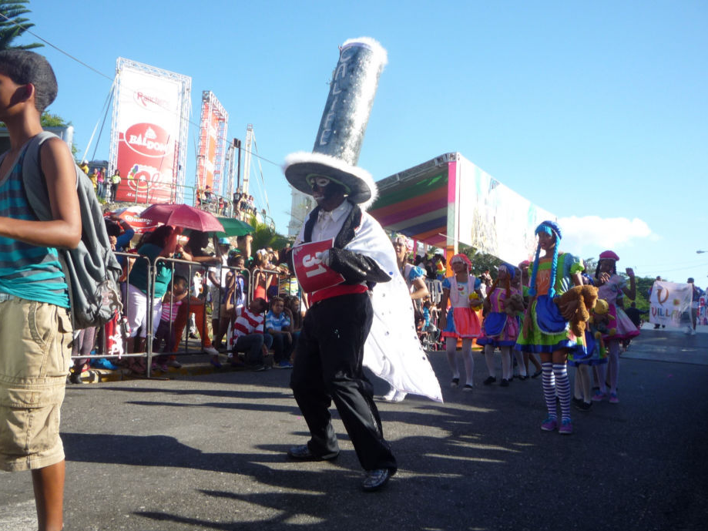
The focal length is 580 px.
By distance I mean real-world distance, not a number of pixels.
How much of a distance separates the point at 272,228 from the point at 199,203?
44.4 ft

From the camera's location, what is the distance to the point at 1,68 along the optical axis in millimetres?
2177

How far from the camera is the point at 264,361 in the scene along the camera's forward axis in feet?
28.2

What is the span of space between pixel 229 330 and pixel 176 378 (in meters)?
1.41

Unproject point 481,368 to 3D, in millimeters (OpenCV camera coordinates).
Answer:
(2280, 1854, 10435)

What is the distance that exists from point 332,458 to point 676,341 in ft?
64.8

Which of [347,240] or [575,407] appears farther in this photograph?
[575,407]

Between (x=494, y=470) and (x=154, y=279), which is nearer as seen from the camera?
(x=494, y=470)

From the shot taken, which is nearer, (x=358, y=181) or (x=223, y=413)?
(x=358, y=181)

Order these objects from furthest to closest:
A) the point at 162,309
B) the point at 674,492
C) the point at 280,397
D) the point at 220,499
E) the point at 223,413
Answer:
the point at 162,309 > the point at 280,397 > the point at 223,413 > the point at 674,492 > the point at 220,499

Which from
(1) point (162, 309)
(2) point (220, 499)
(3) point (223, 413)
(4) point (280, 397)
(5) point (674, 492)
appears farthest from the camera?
(1) point (162, 309)

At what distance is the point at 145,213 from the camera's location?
8.91m

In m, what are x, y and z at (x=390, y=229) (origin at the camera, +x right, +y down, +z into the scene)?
(1.37, -1.35, 21.59)

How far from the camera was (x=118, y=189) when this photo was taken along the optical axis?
3974 centimetres

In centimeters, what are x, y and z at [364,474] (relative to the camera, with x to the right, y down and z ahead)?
(6, 130, 361)

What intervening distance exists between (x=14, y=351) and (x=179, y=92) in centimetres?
4940

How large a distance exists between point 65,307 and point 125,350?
5.46m

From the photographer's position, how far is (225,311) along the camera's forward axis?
8490 mm

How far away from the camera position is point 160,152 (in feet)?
149

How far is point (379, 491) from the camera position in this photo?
3.27 metres

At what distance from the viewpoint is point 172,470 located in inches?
135

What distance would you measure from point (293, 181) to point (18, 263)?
234 cm

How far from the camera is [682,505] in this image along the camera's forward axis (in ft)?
11.0
